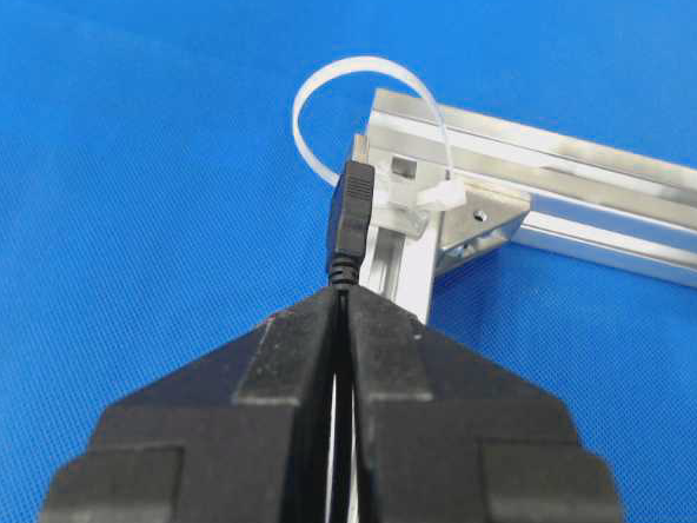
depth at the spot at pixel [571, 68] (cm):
33
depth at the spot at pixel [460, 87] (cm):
31
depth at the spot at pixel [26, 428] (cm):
21
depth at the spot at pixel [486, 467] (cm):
8
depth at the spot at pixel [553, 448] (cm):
8
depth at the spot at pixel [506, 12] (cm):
35
